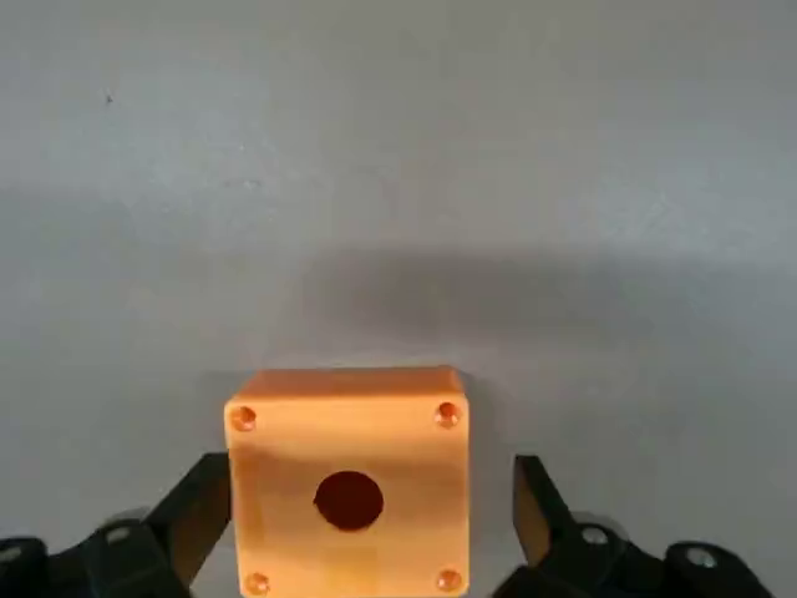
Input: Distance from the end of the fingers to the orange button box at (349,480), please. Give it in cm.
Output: I estimate 1.0 cm.
